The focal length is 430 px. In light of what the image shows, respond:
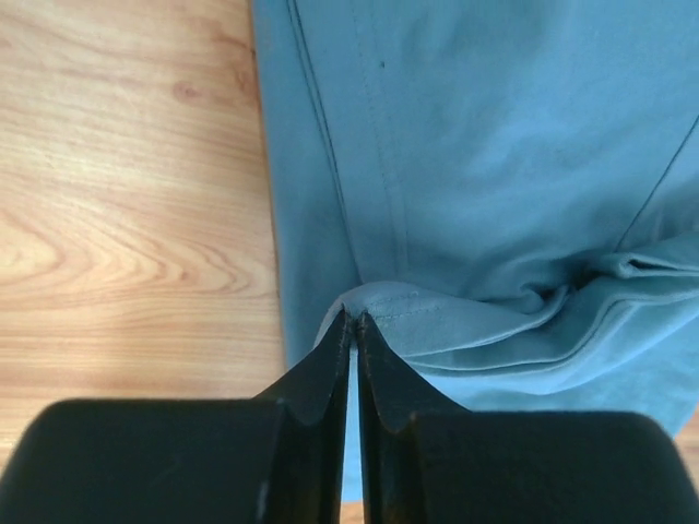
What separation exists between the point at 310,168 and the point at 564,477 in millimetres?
147

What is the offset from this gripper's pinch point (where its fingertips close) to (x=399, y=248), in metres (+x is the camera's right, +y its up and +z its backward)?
(0.020, 0.028, -0.041)

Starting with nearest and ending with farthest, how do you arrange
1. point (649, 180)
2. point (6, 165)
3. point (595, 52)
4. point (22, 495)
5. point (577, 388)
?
point (22, 495)
point (6, 165)
point (595, 52)
point (649, 180)
point (577, 388)

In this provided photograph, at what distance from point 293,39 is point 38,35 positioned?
7.3 centimetres

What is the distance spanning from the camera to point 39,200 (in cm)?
14.5

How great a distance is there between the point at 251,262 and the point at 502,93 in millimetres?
122

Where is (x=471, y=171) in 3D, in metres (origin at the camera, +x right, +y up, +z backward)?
(0.048, 0.039, -0.177)

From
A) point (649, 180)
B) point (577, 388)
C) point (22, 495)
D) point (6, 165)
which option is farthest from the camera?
point (577, 388)

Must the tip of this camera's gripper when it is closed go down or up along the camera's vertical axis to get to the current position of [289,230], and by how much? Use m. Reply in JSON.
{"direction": "up", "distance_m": 0.034}

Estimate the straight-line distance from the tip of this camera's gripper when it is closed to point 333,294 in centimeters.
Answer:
4.7

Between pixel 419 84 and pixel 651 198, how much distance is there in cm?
14.2

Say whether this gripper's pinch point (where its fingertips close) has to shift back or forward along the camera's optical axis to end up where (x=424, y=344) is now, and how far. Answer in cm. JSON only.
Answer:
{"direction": "forward", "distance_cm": 3.2}

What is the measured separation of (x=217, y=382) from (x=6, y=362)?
0.088m

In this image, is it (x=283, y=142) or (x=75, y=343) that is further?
(x=75, y=343)

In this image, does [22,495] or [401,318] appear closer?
[22,495]

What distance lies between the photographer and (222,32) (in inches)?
5.26

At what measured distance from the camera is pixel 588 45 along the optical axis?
0.162 m

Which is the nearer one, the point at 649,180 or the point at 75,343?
the point at 75,343

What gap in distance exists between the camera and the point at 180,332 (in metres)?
0.192

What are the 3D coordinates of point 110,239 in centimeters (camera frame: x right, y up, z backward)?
(-9.3, 1.0, -16.0)

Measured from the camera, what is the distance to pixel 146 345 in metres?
0.191

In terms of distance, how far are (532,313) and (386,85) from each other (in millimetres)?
137

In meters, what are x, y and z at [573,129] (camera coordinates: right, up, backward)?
(0.093, 0.058, -0.180)

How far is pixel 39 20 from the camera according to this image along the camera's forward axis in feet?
0.392

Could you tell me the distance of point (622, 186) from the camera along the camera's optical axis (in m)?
0.204

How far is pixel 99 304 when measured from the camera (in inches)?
6.82

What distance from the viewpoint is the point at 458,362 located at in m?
0.208
